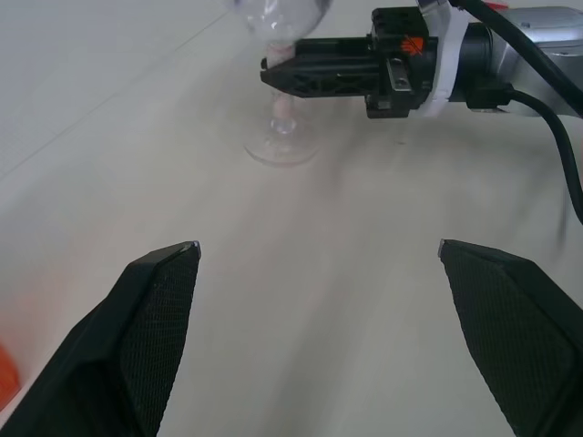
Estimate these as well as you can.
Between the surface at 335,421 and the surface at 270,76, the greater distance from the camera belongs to the surface at 270,76.
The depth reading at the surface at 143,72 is 31.1 cm.
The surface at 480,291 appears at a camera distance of 8.3 cm.
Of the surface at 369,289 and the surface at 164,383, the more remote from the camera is the surface at 369,289.
